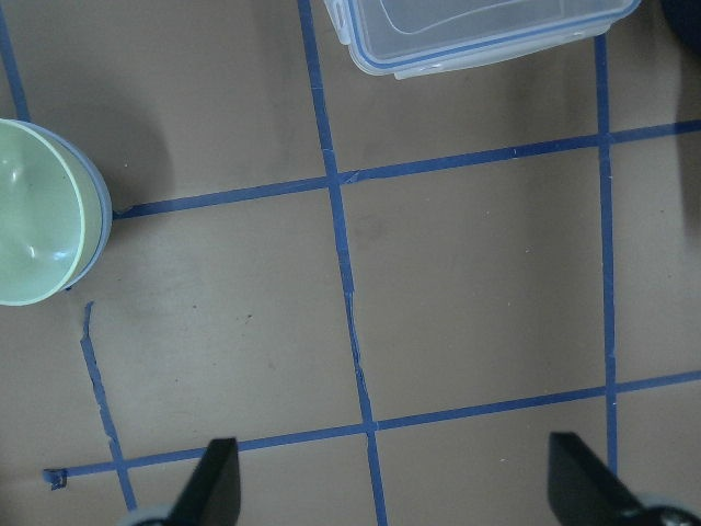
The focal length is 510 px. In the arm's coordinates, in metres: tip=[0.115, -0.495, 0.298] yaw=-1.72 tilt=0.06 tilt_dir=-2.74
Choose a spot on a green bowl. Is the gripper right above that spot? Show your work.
Green bowl: pixel (49, 199)
Spot straight below the gripper: (356, 272)
Gap right in the image ≈ -0.259 m
Gap up in the image ≈ 0.071 m
Image right, in the arm's axes = (cos(yaw), sin(yaw)) = (cos(-1.72), sin(-1.72)) = (-0.149, -0.989)
Image up, in the arm's axes = (-sin(yaw), cos(yaw)) = (0.989, -0.149)
Move = gap right × image right + gap up × image up = -0.259 × (-0.149, -0.989) + 0.071 × (0.989, -0.149) = (0.109, 0.246) m
New position = tip + move = (0.115, -0.495) + (0.109, 0.246) = (0.224, -0.249) m
Length of the move = √(0.109² + 0.246²) = 0.269 m
Lined up (within 0.02 m)? 0.269 ≥ 0.02, so no
